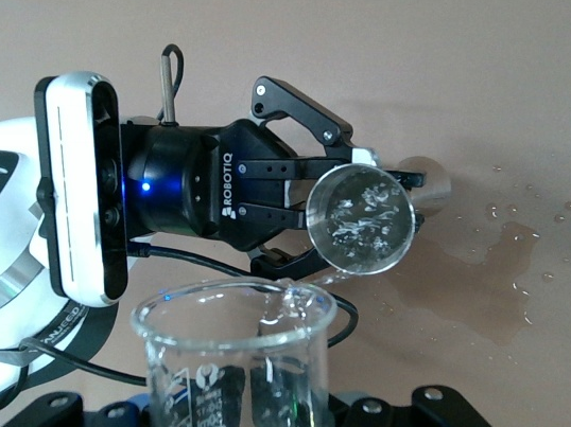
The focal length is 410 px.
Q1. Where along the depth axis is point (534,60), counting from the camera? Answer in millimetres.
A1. About 339 millimetres from the camera.

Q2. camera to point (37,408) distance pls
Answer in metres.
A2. Estimated at 0.098 metres.

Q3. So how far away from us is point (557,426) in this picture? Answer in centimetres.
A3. Point (557,426) sits about 35.4 centimetres away.

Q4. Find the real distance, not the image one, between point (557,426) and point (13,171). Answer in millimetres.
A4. Roughly 463 millimetres in a straight line.

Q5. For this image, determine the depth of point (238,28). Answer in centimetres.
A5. It's roughly 49.2 centimetres from the lens.

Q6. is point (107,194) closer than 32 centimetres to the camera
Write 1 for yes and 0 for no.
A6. 1

